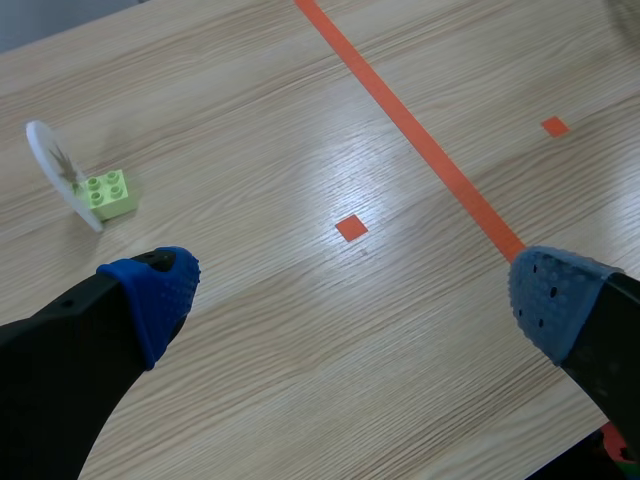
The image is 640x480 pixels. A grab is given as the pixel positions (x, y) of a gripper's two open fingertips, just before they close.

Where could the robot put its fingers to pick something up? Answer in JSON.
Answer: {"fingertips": [[38, 174], [80, 157]]}

